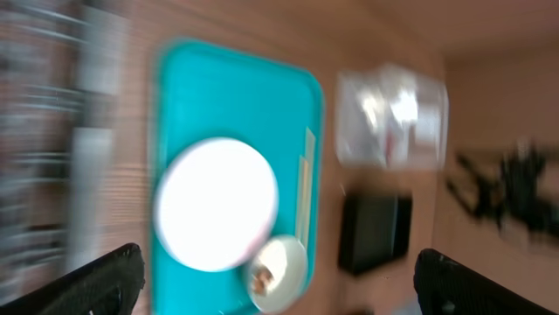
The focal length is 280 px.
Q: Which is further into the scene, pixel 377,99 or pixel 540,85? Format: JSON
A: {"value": "pixel 540,85"}
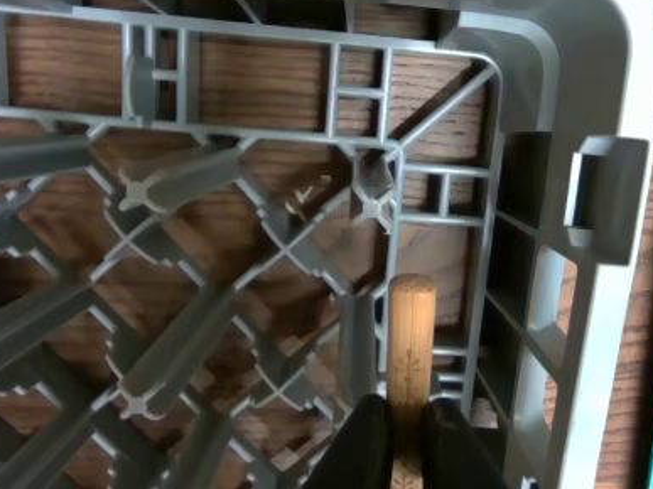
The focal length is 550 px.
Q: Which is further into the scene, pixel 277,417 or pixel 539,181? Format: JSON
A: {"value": "pixel 277,417"}
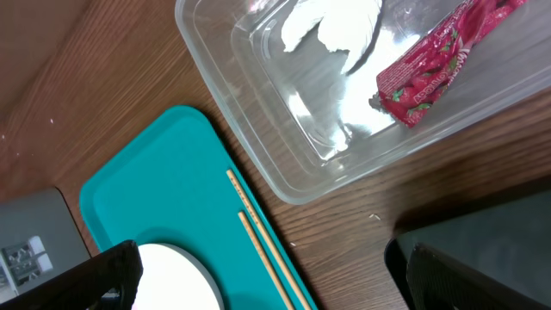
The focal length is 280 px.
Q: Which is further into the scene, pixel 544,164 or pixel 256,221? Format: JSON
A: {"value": "pixel 256,221"}
